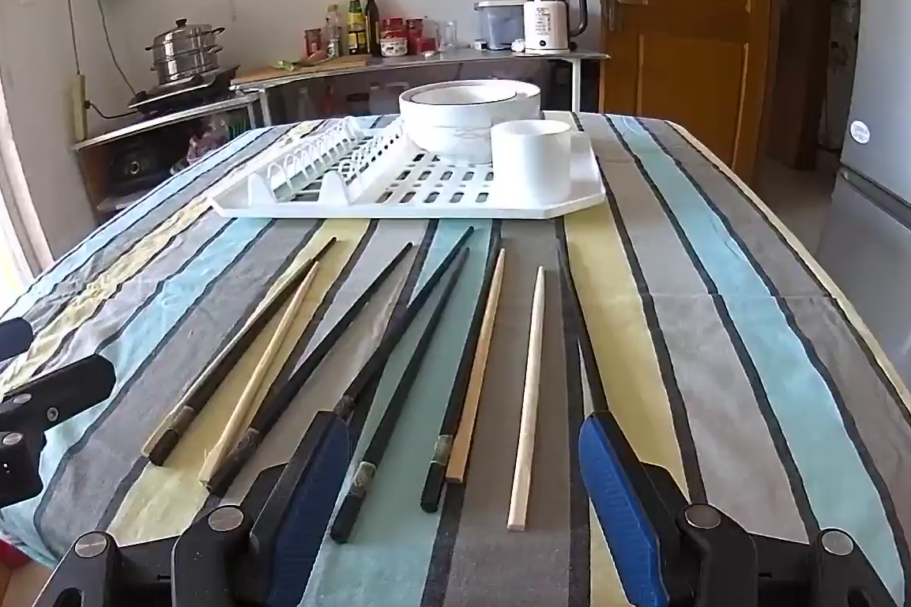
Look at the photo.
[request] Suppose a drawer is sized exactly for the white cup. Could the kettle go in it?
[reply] no
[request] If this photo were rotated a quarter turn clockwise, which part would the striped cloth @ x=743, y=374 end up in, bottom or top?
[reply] bottom
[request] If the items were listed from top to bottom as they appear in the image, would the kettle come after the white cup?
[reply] no
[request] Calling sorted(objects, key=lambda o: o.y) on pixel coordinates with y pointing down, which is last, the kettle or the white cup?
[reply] the white cup
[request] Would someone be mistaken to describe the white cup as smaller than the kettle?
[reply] no
